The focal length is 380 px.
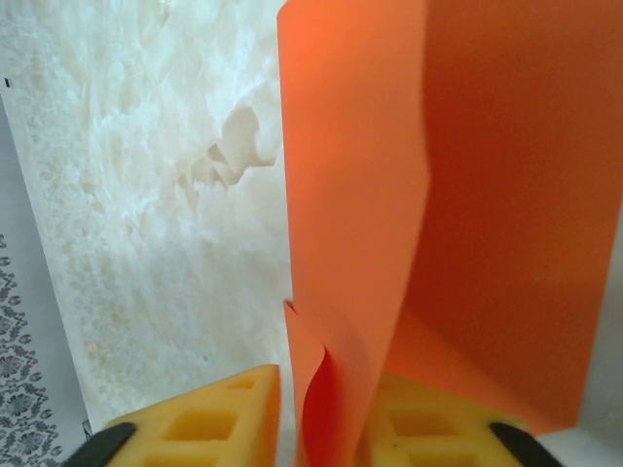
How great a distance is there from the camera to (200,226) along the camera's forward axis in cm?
19.1

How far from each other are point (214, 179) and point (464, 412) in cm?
14.0

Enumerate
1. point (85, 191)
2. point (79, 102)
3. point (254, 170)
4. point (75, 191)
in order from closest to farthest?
1. point (254, 170)
2. point (79, 102)
3. point (85, 191)
4. point (75, 191)

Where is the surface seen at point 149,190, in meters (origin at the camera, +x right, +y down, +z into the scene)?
(-0.096, -0.028, 0.226)

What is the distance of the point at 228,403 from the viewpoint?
0.07 m

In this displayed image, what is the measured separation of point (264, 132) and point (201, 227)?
0.07 meters

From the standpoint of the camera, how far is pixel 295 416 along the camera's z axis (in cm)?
16.4

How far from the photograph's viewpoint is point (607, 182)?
0.238ft

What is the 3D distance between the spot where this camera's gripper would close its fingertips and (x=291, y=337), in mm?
63

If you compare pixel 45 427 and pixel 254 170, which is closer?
pixel 254 170

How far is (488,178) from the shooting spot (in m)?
0.09

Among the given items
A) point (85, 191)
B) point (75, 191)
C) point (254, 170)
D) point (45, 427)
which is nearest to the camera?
point (254, 170)

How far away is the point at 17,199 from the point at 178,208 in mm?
488

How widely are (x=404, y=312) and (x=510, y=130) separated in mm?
53

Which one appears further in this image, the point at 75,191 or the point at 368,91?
the point at 75,191

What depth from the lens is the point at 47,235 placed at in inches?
18.74

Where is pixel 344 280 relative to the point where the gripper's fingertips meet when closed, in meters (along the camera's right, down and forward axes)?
(0.010, -0.022, 0.029)

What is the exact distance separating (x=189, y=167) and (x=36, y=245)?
501 millimetres

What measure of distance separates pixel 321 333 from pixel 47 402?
0.62 meters

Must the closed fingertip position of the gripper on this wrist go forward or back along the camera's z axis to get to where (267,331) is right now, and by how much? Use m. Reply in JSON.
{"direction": "forward", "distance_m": 0.075}

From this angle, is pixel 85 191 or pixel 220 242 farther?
pixel 85 191

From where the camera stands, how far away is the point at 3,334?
538 mm

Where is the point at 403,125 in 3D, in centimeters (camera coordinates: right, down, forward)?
(2.3, -2.8, 9.6)

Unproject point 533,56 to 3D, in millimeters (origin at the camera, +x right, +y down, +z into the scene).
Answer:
(44, -36, 75)

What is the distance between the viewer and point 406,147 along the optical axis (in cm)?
9.7

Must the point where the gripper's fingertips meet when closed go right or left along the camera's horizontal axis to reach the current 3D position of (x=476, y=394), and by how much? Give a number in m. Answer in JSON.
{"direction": "right", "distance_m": 0.041}

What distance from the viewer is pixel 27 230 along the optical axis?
54.7 centimetres
